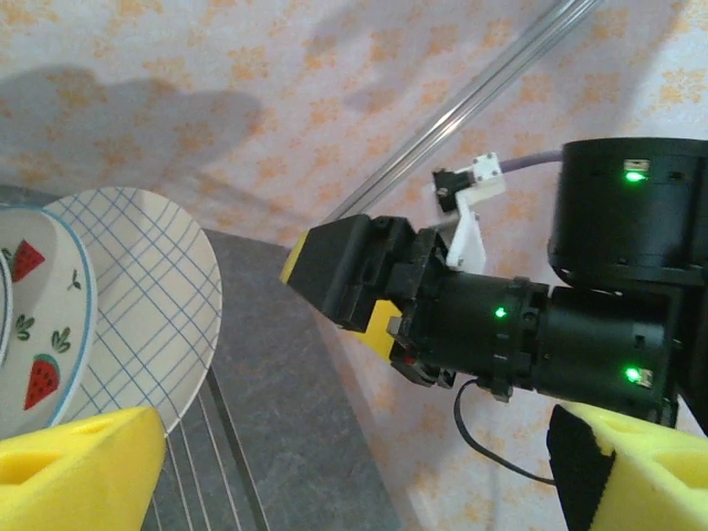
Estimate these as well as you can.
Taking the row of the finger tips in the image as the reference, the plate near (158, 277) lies above it.
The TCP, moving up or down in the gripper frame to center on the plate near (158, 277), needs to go 9.0 centimeters down.
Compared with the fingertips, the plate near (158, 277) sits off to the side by 16.0 centimeters left.
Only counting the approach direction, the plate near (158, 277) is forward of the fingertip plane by 24.3 centimeters.
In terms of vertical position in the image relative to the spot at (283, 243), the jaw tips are further down.
